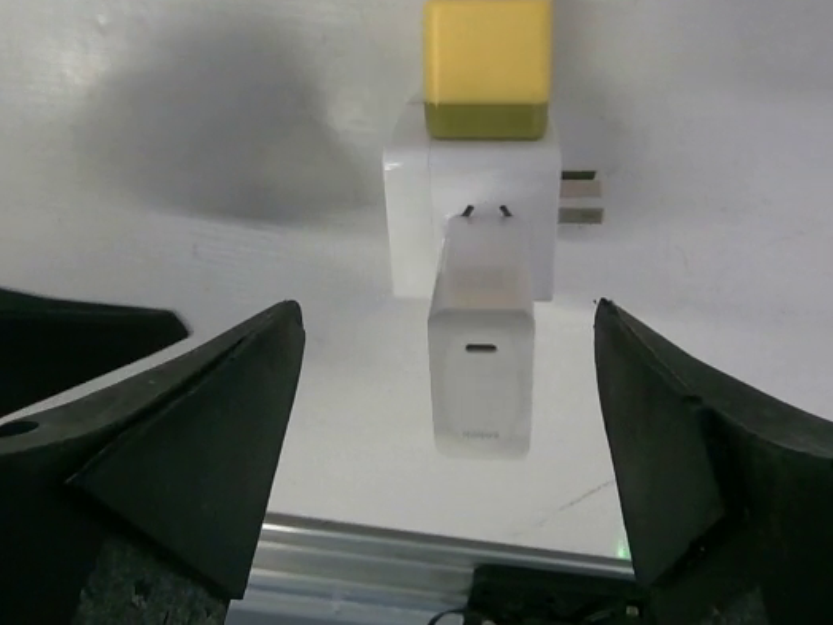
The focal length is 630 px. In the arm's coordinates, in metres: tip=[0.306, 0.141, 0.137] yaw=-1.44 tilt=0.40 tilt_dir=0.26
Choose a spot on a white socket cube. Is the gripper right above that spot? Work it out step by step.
White socket cube: pixel (472, 220)
Going straight down, the gripper lands at: (464, 204)
Error right in the picture ≈ 0.002 m
Error up in the picture ≈ -0.004 m
Picture right, in the arm's axes = (cos(yaw), sin(yaw)) = (cos(-1.44), sin(-1.44)) = (0.130, -0.991)
Picture up, in the arm's axes = (-sin(yaw), cos(yaw)) = (0.991, 0.130)
Move = error right * picture right + error up * picture up = 0.002 * (0.130, -0.991) + (-0.004) * (0.991, 0.130) = (-0.004, -0.003) m
New position = tip + move = (0.306, 0.141) + (-0.004, -0.003) = (0.302, 0.138) m
Length of the move = sqrt((-0.004)^2 + (-0.003)^2) = 0.005 m
Lined up (within 0.02 m)? 0.005 < 0.02, so yes
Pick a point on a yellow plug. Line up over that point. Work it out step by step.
Yellow plug: pixel (488, 69)
Going straight down, the gripper lands at: (464, 204)
Error right in the picture ≈ 0.007 m
Error up in the picture ≈ 0.043 m
Picture right, in the arm's axes = (cos(yaw), sin(yaw)) = (cos(-1.44), sin(-1.44)) = (0.130, -0.991)
Picture up, in the arm's axes = (-sin(yaw), cos(yaw)) = (0.991, 0.130)
Move = error right * picture right + error up * picture up = 0.007 * (0.130, -0.991) + 0.043 * (0.991, 0.130) = (0.044, -0.001) m
New position = tip + move = (0.306, 0.141) + (0.044, -0.001) = (0.350, 0.140) m
Length of the move = sqrt(0.044^2 + (-0.001)^2) = 0.044 m
Lined up to begin with (within 0.02 m)? 0.044 >= 0.02, so no
